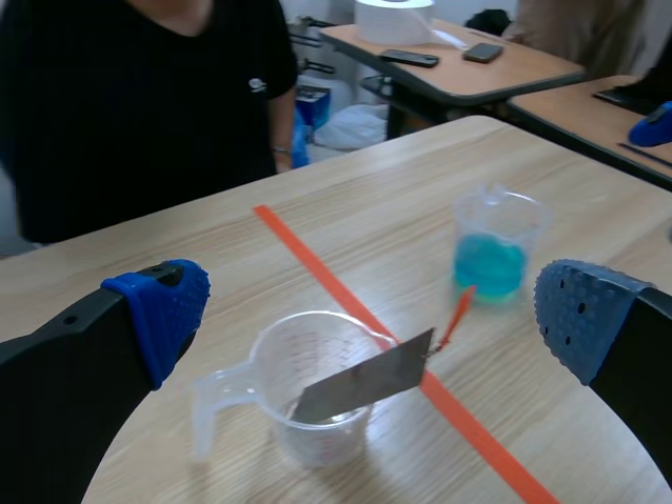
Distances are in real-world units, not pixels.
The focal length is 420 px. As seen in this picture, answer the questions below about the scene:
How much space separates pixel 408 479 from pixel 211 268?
307mm

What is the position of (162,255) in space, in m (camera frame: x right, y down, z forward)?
(-0.209, 0.004, 0.499)

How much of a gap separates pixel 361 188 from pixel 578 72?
2.713 feet

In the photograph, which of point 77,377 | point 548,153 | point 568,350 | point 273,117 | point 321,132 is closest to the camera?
point 77,377

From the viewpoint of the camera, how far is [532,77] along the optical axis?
3.385 ft

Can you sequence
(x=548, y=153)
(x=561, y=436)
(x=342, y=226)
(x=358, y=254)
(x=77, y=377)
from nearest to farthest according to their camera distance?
(x=77, y=377) → (x=561, y=436) → (x=358, y=254) → (x=342, y=226) → (x=548, y=153)

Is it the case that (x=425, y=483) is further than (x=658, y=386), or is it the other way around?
(x=425, y=483)

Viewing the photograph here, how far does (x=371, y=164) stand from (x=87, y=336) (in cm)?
63.1

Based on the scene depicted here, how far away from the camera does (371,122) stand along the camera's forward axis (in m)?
2.33

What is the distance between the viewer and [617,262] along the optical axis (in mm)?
496

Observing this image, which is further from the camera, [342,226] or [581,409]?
[342,226]

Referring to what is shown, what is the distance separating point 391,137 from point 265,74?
110.6cm

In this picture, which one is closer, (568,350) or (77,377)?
(77,377)

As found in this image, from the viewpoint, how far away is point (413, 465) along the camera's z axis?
0.31m

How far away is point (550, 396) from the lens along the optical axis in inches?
14.03

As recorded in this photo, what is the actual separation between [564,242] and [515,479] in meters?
0.33

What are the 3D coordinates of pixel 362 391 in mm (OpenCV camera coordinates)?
(17, 89, 262)

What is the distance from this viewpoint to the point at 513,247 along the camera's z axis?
0.40 m

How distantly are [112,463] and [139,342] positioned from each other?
29.4 cm

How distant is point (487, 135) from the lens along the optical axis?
30.29 inches

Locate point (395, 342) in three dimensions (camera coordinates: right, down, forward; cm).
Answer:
(5.8, 8.8, 39.9)

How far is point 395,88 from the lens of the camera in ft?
4.59

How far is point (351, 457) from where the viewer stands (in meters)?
0.32
